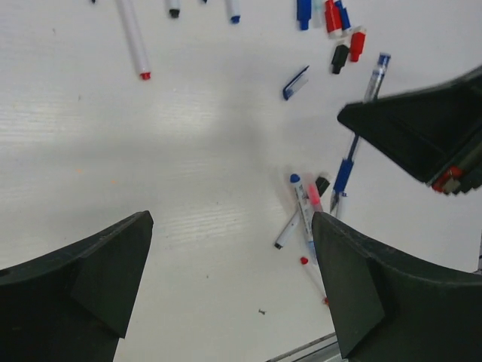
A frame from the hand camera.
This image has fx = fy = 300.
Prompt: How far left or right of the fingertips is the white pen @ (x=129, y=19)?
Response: left 90 millimeters

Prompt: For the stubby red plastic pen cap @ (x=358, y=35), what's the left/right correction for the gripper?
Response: right 149 millimeters

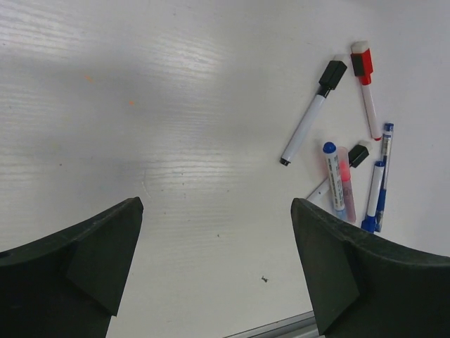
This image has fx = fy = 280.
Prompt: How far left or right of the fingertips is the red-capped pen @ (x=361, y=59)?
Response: right 130 millimeters

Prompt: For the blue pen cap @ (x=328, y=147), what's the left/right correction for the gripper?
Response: right 99 millimeters

